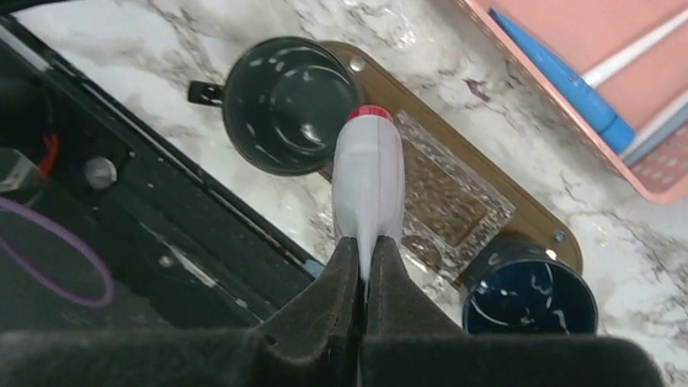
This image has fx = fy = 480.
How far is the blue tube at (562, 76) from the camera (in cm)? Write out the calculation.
Actual size ≈ 13.1 cm
Edge pixels: (511, 21), (628, 146)
Size in pixels = √((628 - 511)² + (146 - 21)²) = 171 px
Distance from the camera = focal length × actual size / size in pixels = 480 × 13.1 / 171 = 36.8 cm
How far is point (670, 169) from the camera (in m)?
0.35
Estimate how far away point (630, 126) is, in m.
0.40
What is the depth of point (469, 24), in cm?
40.5
